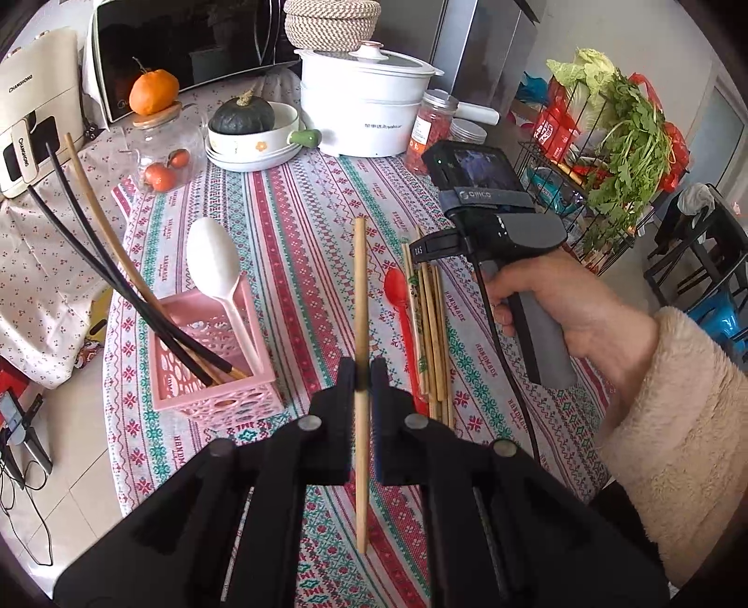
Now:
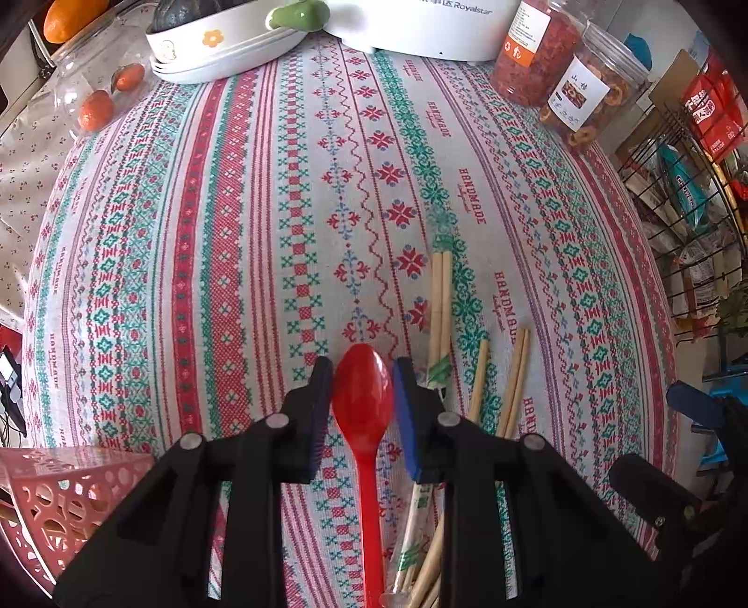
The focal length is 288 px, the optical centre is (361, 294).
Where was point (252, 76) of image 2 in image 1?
[276, 171]
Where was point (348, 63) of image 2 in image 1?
[328, 164]
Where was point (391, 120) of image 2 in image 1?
[357, 194]
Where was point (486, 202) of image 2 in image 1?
[407, 224]
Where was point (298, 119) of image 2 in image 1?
[313, 196]
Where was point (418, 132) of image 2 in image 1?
[371, 198]
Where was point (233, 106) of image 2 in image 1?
[273, 187]
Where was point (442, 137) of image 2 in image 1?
[383, 199]
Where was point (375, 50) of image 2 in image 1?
[340, 155]
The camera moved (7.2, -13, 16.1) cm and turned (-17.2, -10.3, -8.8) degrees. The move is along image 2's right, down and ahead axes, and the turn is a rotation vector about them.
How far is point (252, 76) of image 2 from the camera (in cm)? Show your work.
Same point in image 1: (276, 171)
Lens distortion: too large to triangulate
Depth ≈ 18.6 cm
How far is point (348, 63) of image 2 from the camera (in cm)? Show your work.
Same point in image 1: (328, 164)
Lens distortion: too large to triangulate
Depth ≈ 19.2 cm
